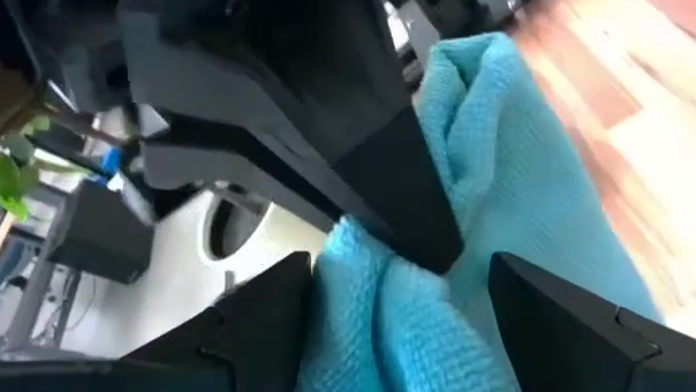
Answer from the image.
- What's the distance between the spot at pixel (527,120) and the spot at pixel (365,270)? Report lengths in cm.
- 5.6cm.
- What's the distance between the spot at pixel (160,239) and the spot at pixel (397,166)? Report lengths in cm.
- 324.7cm.
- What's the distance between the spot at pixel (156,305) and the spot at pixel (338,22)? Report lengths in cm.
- 288.4cm.
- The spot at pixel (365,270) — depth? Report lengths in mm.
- 95mm.
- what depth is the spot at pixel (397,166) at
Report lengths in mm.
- 89mm.
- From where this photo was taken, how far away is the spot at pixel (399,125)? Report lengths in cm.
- 8.8cm.
